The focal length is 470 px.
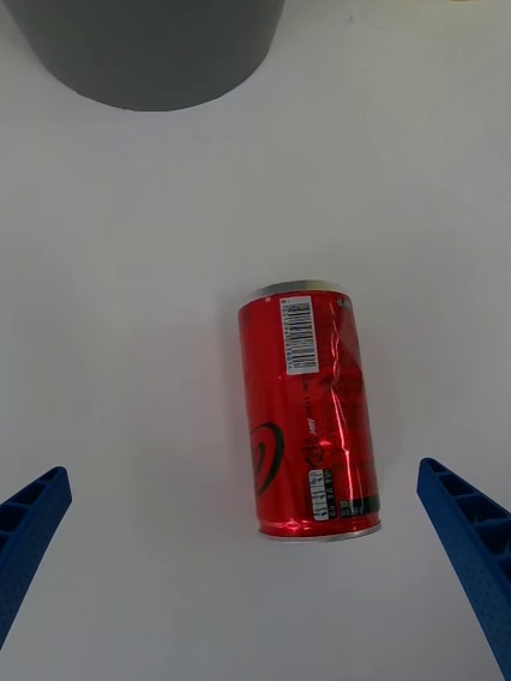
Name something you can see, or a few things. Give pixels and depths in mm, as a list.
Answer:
- can (311, 410): 188 mm
- gray bin (140, 24): 213 mm

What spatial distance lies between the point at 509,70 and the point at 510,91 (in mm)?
17

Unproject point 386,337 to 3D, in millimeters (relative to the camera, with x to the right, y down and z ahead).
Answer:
(69, -2, 248)

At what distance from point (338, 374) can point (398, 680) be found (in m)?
0.142

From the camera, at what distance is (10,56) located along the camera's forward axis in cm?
27.3

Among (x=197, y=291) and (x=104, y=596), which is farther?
(x=197, y=291)

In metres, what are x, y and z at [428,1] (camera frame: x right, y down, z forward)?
(0.114, -0.223, 0.310)

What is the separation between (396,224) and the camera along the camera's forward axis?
266mm

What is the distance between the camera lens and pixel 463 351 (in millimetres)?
249

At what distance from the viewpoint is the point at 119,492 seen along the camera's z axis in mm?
218

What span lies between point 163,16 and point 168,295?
0.128 metres

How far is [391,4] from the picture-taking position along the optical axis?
0.307 metres

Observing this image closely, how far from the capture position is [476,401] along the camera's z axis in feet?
0.797

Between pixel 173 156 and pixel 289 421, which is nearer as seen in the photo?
pixel 289 421

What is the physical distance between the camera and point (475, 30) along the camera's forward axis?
0.307 metres

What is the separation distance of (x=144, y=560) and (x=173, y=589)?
1.8cm

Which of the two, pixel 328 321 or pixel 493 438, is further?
pixel 493 438

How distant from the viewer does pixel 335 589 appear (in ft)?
0.709
